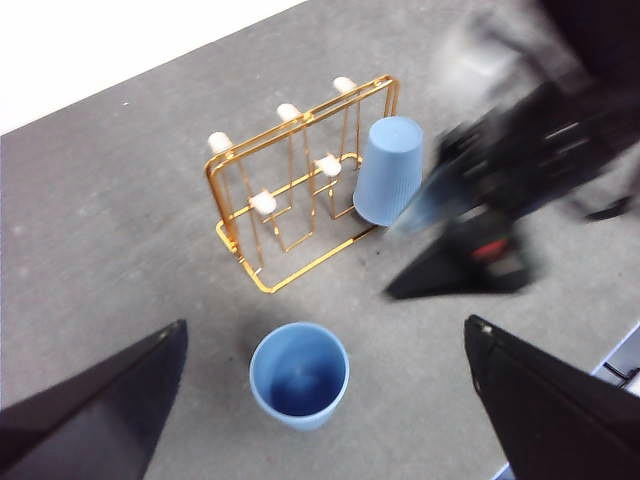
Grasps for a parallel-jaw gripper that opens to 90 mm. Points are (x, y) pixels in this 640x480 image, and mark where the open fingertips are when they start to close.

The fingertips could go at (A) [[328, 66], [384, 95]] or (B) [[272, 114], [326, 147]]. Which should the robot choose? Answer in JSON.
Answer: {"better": "B", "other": "finger_hits_object"}

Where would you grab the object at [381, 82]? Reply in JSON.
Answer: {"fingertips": [[274, 111], [328, 146]]}

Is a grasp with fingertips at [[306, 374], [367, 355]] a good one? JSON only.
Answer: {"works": true}

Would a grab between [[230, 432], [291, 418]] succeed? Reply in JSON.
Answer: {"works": false, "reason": "finger_hits_object"}

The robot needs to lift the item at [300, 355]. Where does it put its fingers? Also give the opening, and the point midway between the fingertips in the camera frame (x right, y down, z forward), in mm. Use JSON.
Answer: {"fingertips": [[252, 409], [356, 388]], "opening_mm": 90, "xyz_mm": [-19, 135, 388]}

